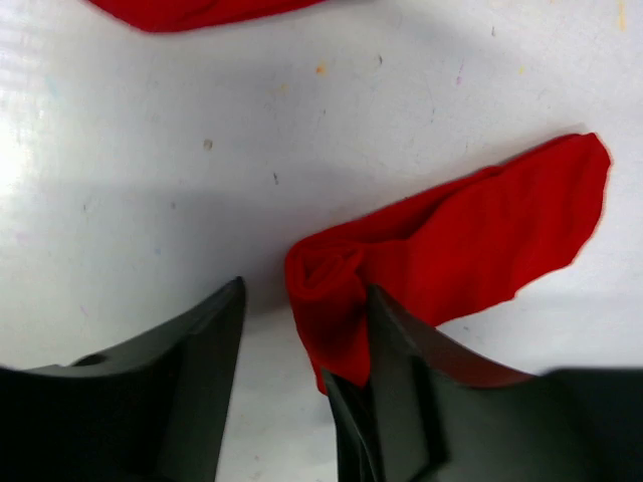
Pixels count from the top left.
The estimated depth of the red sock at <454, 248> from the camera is 7.0 in.
